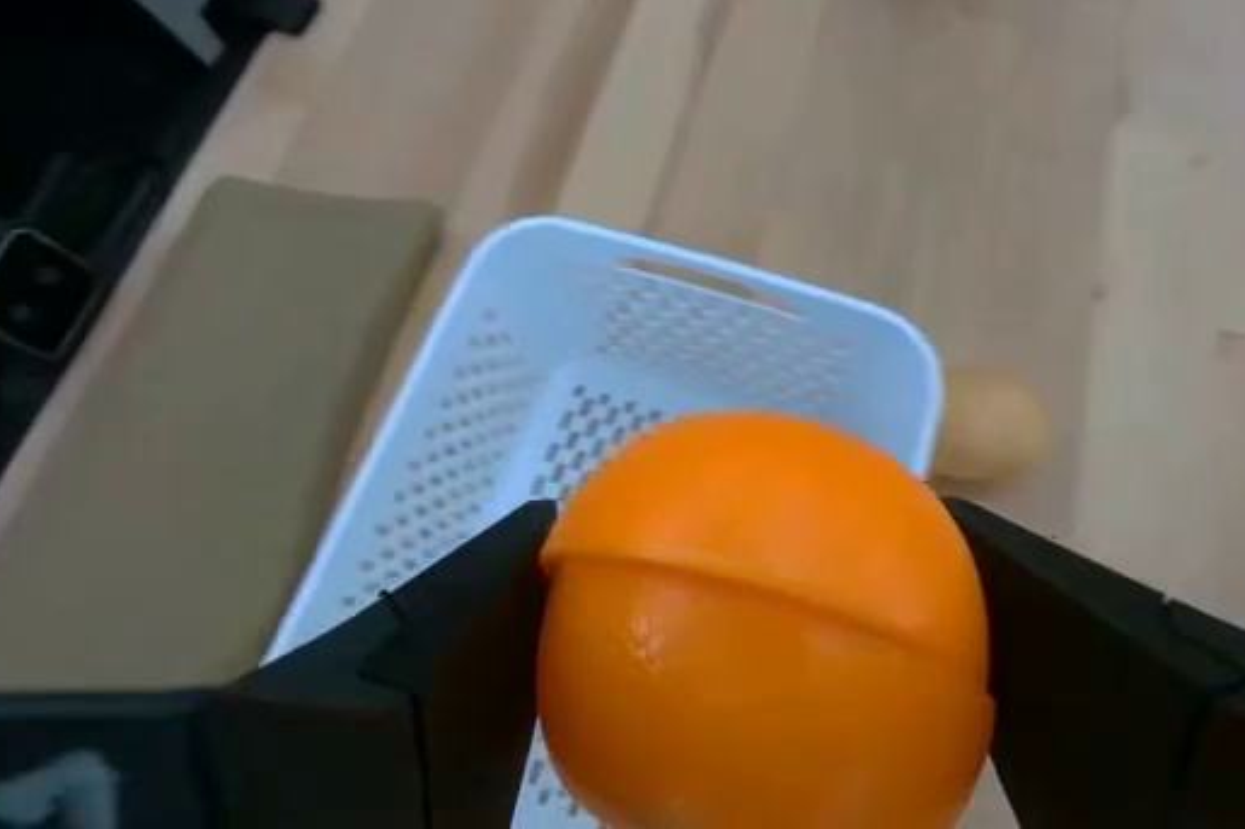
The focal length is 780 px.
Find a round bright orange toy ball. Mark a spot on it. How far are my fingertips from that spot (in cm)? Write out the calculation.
Where the fingertips would meet: pixel (744, 528), depth ≈ 10.9 cm
Round bright orange toy ball: pixel (765, 670), depth ≈ 7.3 cm
Forward = object depth − fingertip depth = 7.3 − 10.9 = -3.6 cm
Right of the fingertips ≈ -0.1 cm
Down from the fingertips ≈ 0.7 cm
Straight-line distance = √(forward² + right² + down²) = √((-3.6)² + (-0.1)² + 0.7²) = 3.7 cm
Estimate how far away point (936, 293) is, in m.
0.329
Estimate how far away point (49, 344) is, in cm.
32.5
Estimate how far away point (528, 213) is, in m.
0.355
